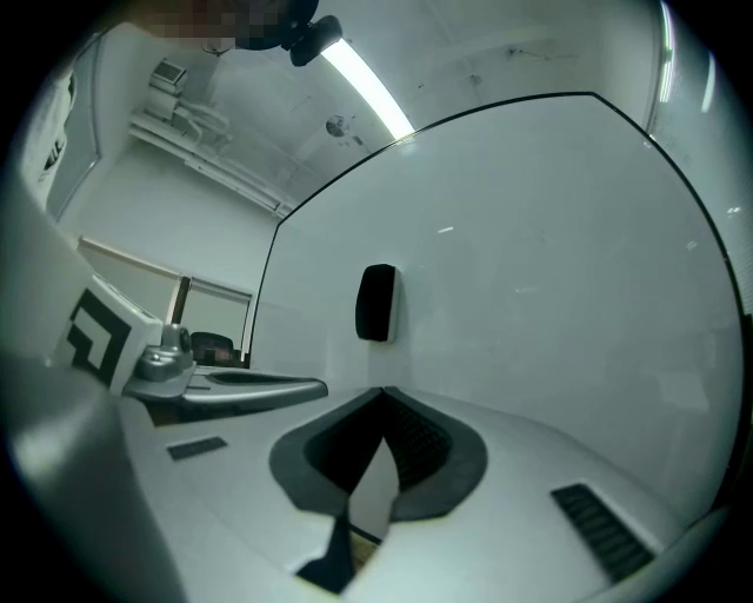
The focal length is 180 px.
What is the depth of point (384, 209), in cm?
33.6
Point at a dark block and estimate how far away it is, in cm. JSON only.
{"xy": [374, 303], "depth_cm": 24.6}
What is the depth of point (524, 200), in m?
0.189
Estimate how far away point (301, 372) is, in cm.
34.4
